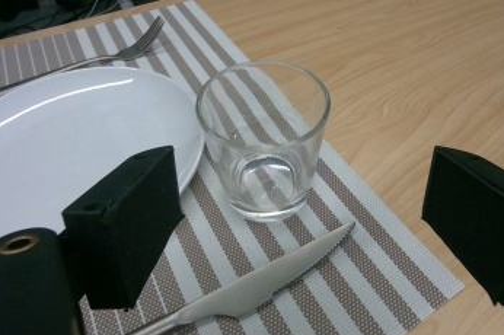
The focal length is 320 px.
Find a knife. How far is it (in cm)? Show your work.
Position in the image: (267, 280)
Edge pixels: (226, 287), (239, 315)
Size in the image = sqrt((239 - 226)^2 + (315 - 287)^2) = 31 px
True size ≈ 1.8 cm
Depth = focal length * true size / size in the image = 320 * 1.8 / 31 = 18.6 cm
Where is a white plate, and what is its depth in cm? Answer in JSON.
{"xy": [63, 137], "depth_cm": 27.0}
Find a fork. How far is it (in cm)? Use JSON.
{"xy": [139, 47], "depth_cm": 34.5}
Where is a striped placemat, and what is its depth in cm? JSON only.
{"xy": [354, 241], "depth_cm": 21.6}
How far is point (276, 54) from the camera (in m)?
0.35
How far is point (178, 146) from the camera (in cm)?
25.9
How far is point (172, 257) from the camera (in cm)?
20.8
